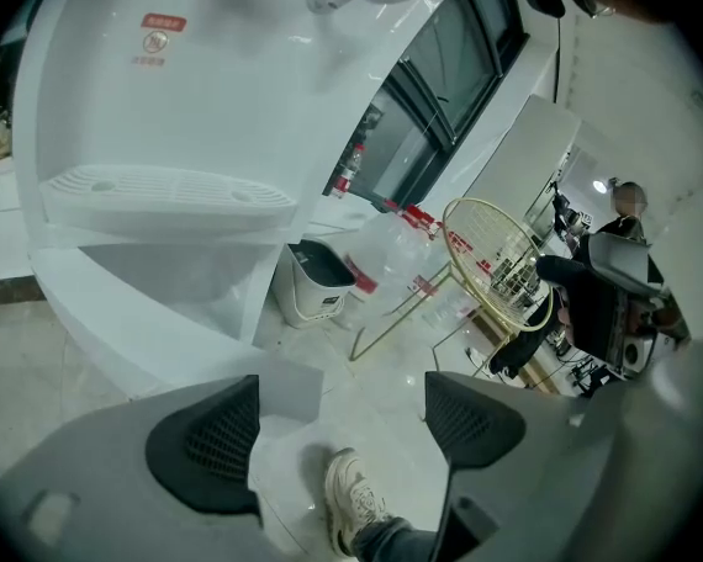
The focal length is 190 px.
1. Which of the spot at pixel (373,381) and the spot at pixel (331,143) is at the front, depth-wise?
the spot at pixel (331,143)
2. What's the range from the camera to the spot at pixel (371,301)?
67.1 centimetres
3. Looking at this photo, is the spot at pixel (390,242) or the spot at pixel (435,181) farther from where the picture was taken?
the spot at pixel (435,181)
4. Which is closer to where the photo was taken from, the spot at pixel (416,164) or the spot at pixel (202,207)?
the spot at pixel (202,207)
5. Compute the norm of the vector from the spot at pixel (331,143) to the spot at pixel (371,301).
55.8 centimetres
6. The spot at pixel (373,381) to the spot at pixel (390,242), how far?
47.4 centimetres
